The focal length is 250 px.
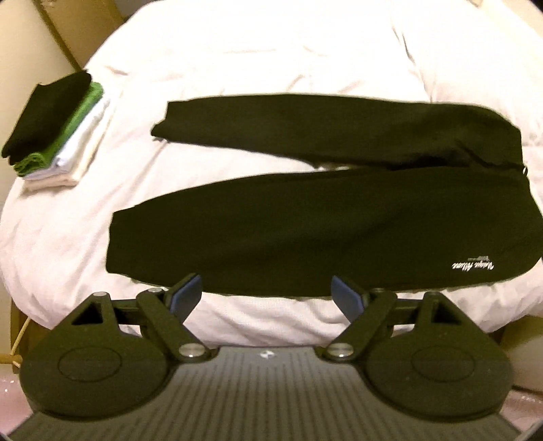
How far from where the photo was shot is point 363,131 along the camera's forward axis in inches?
17.07

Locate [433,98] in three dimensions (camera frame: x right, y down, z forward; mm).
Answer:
(412, -306, 480)

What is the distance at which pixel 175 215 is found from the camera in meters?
0.382

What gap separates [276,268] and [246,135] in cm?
24.7

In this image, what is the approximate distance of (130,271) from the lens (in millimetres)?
357

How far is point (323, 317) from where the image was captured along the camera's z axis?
0.329 m

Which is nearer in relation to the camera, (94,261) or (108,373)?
(108,373)

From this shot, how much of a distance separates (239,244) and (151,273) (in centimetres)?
14.3

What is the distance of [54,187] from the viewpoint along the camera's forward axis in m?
0.440

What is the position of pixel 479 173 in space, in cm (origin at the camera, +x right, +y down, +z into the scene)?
(42.2, -9.7, 37.1)

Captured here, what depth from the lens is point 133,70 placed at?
57.6 centimetres

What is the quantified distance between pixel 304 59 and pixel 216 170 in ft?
1.281

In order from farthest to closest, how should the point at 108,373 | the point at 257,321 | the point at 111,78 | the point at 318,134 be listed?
the point at 111,78, the point at 318,134, the point at 257,321, the point at 108,373

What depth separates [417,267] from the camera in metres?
0.330

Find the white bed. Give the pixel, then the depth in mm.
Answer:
[238,51], 582 mm

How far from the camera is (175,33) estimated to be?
630 mm

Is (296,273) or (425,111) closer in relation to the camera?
(296,273)

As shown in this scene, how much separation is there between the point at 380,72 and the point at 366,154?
1.018ft
